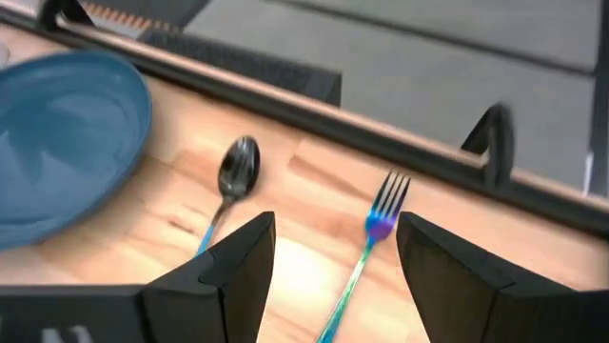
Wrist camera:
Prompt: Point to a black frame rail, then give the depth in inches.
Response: (314,113), 13.2 inches

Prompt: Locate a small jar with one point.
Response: I can't see the small jar here.

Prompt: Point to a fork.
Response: (377,233)

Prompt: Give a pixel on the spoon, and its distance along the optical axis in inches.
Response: (232,176), 11.8 inches

